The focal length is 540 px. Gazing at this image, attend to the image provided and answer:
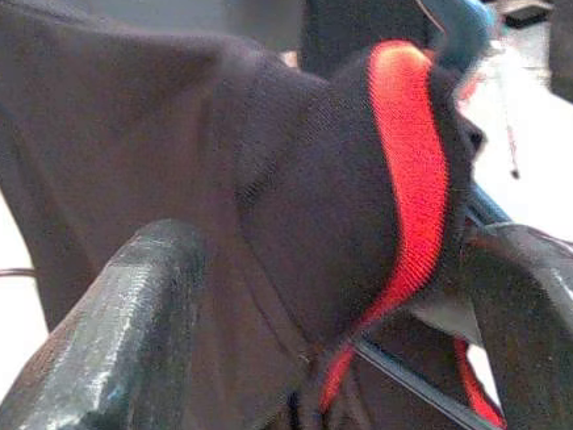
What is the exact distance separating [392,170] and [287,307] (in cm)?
4.3

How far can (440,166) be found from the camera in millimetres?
90

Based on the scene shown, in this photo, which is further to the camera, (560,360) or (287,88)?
(287,88)

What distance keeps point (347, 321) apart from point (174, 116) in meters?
0.06

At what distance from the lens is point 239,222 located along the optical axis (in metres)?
0.12

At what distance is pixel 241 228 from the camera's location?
0.12 meters

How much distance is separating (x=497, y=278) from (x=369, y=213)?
0.02 metres

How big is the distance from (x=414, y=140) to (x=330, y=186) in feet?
0.06

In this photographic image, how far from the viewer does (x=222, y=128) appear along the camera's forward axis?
11.3cm

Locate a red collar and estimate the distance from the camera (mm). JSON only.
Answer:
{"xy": [412, 163], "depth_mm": 89}

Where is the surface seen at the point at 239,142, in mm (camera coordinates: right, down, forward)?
(-10, -15, 110)

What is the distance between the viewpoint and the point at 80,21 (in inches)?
5.43

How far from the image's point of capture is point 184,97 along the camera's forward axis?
0.395 ft

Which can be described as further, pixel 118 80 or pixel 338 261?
pixel 118 80

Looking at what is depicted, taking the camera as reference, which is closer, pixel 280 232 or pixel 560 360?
pixel 560 360

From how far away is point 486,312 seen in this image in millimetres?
90

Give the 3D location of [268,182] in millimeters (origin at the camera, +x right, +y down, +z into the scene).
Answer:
(-4, -7, 107)

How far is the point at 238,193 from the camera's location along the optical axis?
11.4 cm
